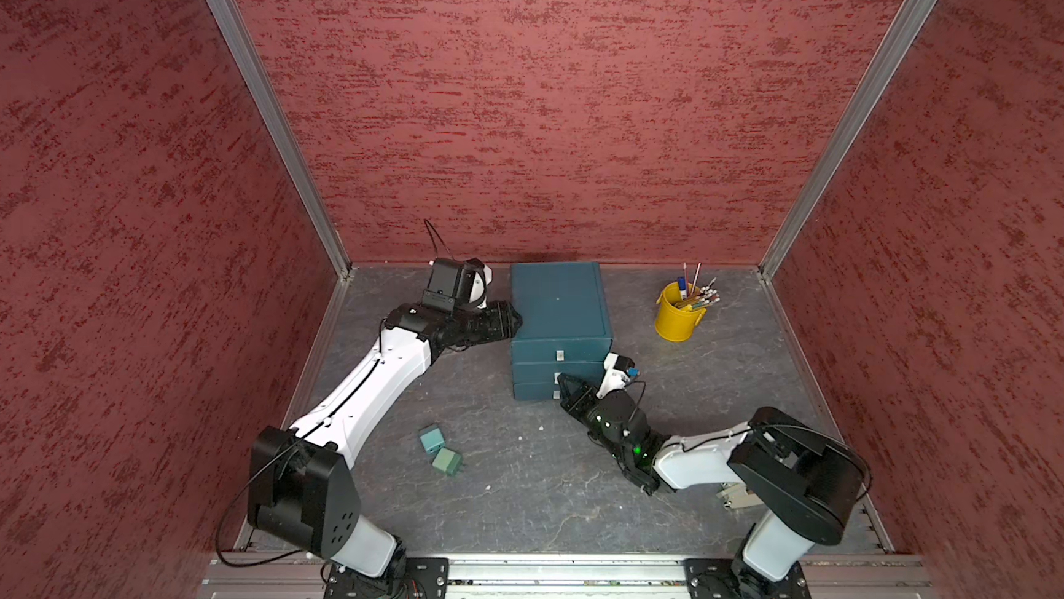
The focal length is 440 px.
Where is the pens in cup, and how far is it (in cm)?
(697, 296), 95.6 cm
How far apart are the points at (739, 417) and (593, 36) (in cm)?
82.0
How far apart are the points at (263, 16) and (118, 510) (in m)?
0.82
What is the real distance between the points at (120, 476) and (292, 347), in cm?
44.4
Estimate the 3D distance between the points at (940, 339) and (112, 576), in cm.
128.4
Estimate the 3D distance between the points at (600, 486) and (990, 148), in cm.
82.7
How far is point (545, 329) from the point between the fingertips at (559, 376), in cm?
11.8
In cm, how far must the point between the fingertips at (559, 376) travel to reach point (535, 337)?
11.9
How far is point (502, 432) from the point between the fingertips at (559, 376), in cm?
17.6
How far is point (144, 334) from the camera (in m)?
0.64
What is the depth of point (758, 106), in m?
0.92
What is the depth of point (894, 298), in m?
0.84
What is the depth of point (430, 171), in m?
1.04
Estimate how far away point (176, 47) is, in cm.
69.1
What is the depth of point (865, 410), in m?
0.91
